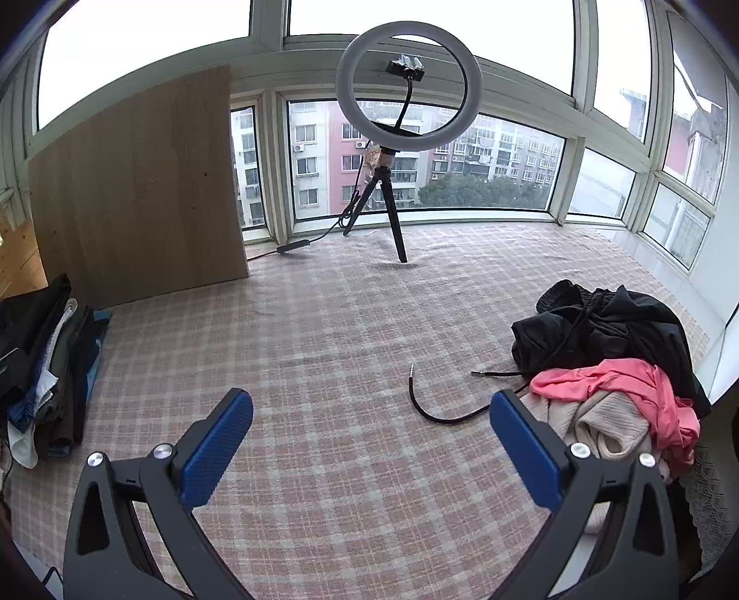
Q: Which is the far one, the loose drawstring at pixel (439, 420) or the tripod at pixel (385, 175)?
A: The tripod is further away.
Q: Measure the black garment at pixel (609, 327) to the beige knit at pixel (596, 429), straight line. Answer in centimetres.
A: About 15.0 cm, straight-line.
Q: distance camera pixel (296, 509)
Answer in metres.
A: It's 0.214 m away.
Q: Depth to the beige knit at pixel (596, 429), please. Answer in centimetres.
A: 21.8 cm or so.
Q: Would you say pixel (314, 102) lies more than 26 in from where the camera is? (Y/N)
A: N
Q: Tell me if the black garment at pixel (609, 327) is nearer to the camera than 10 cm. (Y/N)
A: N
